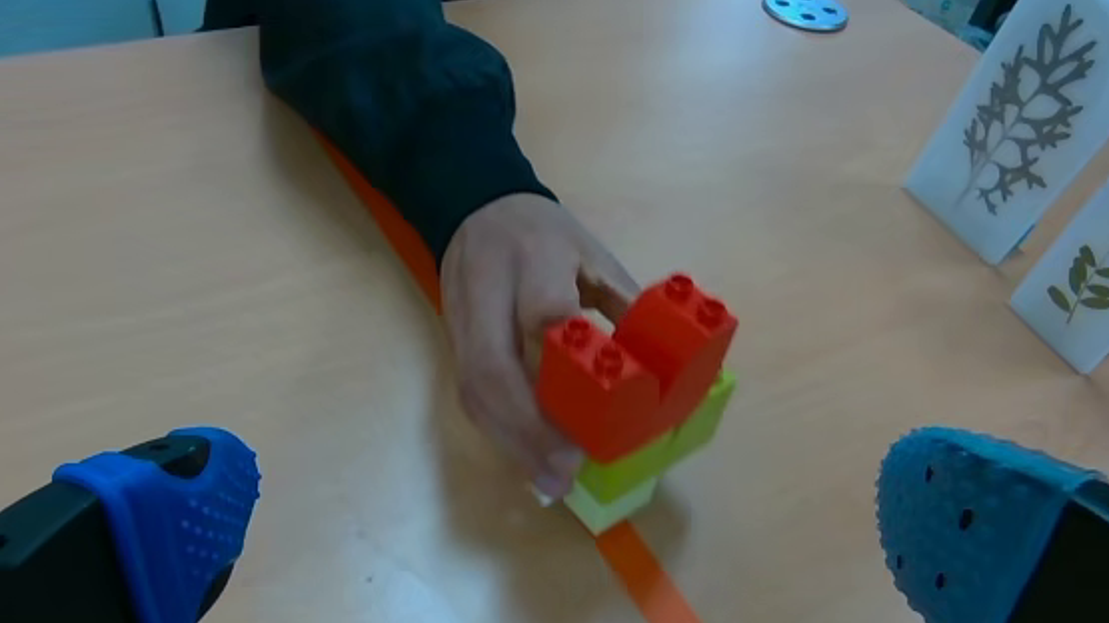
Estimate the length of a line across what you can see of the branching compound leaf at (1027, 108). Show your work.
Actual size: about 5.0 cm
Opposite edges: (989, 90), (1070, 129)
Size in the image = sqrt((1070 - 989)^2 + (129 - 90)^2) = 90 px
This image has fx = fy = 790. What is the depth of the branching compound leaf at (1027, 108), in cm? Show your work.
Depth = focal length * actual size / size in the image = 790 * 5.0 / 90 = 43.9 cm
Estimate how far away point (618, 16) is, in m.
0.589
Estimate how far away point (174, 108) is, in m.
0.466
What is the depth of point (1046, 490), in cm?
8.1
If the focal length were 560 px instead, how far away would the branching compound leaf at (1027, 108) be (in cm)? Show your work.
Depth = focal length * actual size / size in the image = 560 * 5.0 / 90 = 31.1 cm
